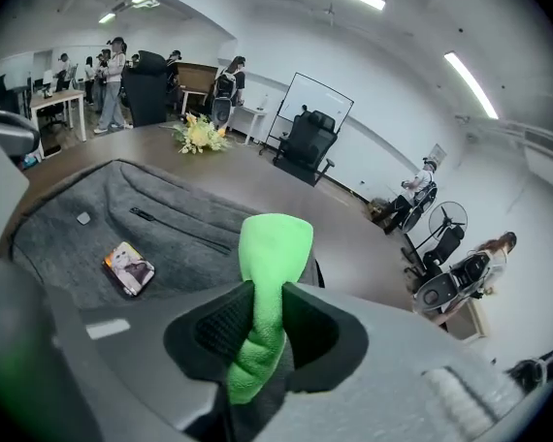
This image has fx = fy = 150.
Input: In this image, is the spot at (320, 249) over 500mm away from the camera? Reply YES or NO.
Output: NO
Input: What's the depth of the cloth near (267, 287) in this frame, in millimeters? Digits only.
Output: 103
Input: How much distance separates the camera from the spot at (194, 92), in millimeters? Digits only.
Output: 2373
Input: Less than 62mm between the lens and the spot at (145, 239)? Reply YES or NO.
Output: NO
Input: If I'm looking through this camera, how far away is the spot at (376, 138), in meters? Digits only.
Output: 2.470
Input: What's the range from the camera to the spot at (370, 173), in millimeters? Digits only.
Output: 2958
